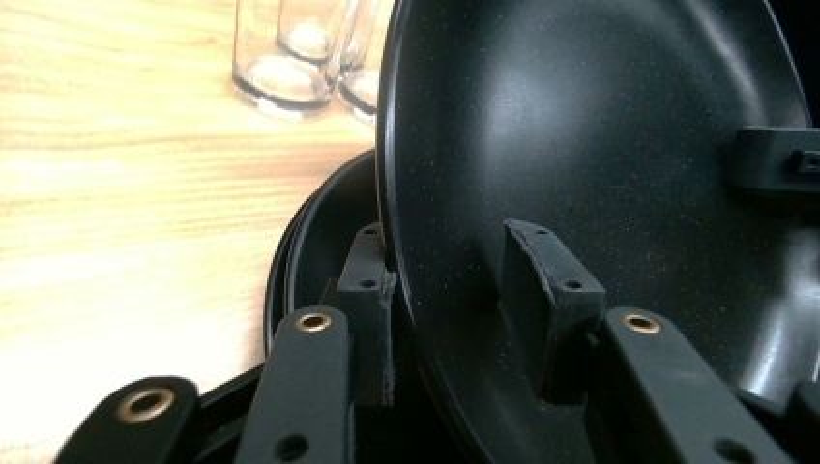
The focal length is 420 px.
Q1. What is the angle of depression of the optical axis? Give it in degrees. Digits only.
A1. 40

